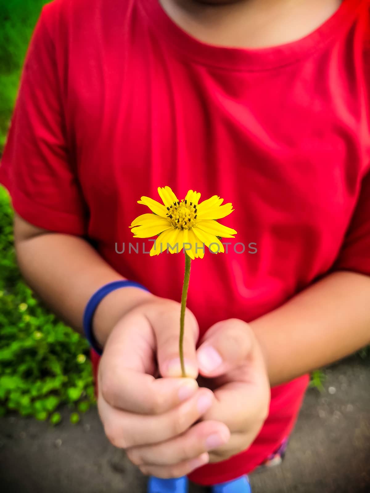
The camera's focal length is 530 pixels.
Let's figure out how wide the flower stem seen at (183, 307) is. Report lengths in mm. Around 2 millimetres
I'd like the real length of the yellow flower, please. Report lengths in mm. Around 47 millimetres
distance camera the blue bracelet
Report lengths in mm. Around 407 millimetres
